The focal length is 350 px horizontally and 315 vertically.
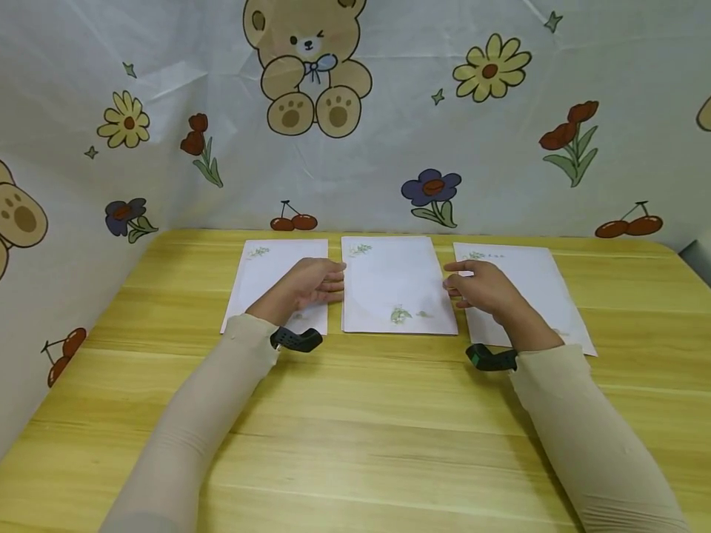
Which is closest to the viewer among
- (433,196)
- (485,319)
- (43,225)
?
(43,225)

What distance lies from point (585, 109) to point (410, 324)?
42.3 centimetres

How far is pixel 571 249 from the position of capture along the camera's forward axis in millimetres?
700

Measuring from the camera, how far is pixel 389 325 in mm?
547

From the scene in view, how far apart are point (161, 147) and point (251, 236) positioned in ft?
0.84

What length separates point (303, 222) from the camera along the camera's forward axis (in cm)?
70.0

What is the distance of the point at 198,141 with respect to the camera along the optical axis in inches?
23.43

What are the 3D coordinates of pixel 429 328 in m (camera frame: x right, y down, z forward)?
(0.111, 0.104, 0.548)

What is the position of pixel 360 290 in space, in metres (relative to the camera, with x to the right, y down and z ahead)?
(0.008, 0.045, 0.600)

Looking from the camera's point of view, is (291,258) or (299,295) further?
(291,258)

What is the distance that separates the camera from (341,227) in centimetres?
71.3

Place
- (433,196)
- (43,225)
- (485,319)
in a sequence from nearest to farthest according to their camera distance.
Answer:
1. (43,225)
2. (485,319)
3. (433,196)

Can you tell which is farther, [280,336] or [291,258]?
[291,258]

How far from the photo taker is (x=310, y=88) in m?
0.52

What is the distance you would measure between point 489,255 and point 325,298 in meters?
0.32

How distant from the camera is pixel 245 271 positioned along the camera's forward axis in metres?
0.63

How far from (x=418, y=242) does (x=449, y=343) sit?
240mm

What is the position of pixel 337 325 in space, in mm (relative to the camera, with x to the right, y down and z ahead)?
(-29, 103, 549)

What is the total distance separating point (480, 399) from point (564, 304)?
0.24 meters

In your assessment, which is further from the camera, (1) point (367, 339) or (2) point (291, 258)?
(2) point (291, 258)

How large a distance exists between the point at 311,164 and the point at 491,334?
1.375 ft

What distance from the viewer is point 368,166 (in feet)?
1.99

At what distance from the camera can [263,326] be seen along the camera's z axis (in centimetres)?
42.8
